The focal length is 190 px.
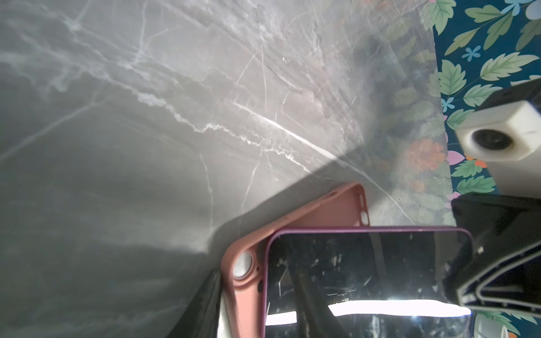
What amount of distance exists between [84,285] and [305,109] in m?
0.155

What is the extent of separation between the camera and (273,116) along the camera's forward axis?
128 millimetres

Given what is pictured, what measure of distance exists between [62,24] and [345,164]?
195 mm

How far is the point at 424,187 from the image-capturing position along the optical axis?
0.325m

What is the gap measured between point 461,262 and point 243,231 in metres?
0.158

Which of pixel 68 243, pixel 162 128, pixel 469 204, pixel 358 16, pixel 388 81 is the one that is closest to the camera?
pixel 68 243

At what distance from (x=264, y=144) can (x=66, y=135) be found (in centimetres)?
9.2

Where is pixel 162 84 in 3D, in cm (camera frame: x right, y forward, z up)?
(-4.6, 8.9, 3.9)

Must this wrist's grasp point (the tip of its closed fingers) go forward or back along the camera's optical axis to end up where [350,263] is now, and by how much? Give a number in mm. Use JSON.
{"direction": "forward", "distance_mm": 29}

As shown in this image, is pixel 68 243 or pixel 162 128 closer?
pixel 68 243

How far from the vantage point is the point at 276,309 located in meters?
0.108

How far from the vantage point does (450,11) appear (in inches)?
16.83

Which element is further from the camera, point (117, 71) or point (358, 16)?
point (358, 16)

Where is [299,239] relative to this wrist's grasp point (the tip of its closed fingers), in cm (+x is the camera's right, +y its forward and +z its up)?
(2.5, 2.1, 1.2)

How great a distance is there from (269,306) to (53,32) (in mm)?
150

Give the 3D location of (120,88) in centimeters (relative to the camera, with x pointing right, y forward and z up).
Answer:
(-5.9, 8.0, 3.3)

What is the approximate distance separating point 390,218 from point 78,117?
29.2 centimetres

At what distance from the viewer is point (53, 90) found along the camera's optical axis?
0.223 feet

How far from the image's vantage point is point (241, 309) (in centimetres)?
10.4

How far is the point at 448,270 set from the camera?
0.134 m

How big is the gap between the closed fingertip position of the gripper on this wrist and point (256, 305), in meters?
0.027

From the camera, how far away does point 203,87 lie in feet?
0.331

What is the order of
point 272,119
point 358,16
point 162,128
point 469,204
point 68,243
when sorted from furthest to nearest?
point 358,16 → point 469,204 → point 272,119 → point 162,128 → point 68,243

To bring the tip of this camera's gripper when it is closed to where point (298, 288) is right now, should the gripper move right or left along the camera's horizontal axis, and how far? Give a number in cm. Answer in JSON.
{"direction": "right", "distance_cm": 1.8}

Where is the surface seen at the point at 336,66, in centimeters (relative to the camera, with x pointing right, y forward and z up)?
(7.3, 17.9, 9.3)

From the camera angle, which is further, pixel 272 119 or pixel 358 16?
pixel 358 16

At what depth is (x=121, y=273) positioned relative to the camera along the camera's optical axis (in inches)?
3.03
